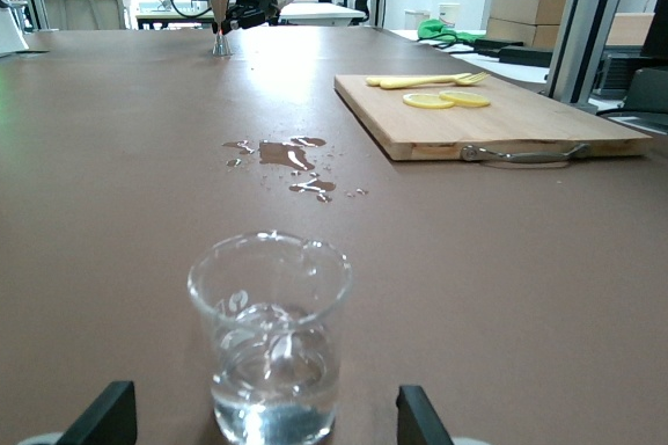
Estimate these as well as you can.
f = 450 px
### How far are the gripper fingertips from the cup near [271, 338] (mm)? A rough figure will do. Tell me briefly.
About 32 mm.

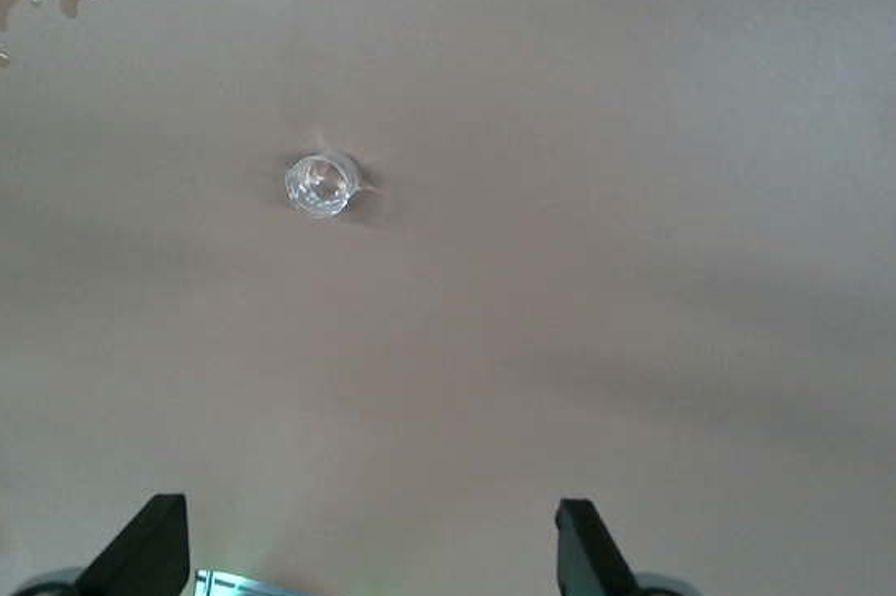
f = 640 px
### How far are the gripper fingertips from the cup near [321, 184] (mm)? A rough figure will do. Tell me briefly.
About 417 mm.

